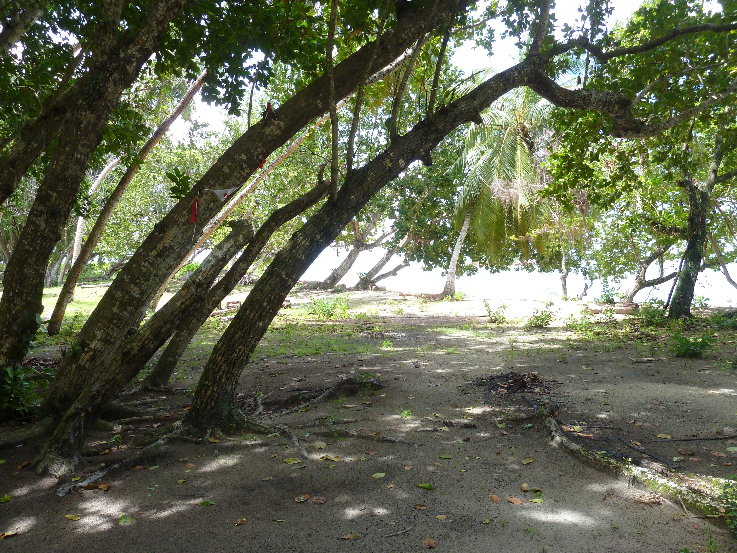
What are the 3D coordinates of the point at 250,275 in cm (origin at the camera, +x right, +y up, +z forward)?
(-622, 5, 2526)

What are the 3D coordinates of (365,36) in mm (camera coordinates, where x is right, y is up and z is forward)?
(-37, 3004, 5975)

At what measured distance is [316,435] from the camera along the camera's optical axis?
4.46 m

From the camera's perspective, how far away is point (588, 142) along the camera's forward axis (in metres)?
8.10

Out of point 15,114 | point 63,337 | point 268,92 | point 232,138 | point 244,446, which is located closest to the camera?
point 244,446

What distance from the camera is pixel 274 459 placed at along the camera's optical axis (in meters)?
3.90

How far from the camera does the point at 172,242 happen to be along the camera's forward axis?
4.17 meters

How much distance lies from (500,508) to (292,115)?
3.62m

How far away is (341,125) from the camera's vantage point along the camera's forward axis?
58.1ft

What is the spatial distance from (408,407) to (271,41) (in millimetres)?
4881

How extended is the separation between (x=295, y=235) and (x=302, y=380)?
127 inches

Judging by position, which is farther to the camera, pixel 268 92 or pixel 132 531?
pixel 268 92

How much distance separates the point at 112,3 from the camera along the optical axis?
14.3ft

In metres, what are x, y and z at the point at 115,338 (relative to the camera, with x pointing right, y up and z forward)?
(-2.20, -0.54, 4.20)

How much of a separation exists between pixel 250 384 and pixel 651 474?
5059mm

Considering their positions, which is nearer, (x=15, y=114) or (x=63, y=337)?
(x=15, y=114)

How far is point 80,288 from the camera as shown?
79.0ft

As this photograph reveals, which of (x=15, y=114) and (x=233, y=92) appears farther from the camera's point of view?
(x=15, y=114)

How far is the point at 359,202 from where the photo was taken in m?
4.33

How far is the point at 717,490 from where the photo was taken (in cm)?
295

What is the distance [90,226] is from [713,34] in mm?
25109

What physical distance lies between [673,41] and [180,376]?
360 inches

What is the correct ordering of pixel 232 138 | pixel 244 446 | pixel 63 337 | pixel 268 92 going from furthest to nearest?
pixel 232 138 → pixel 268 92 → pixel 63 337 → pixel 244 446
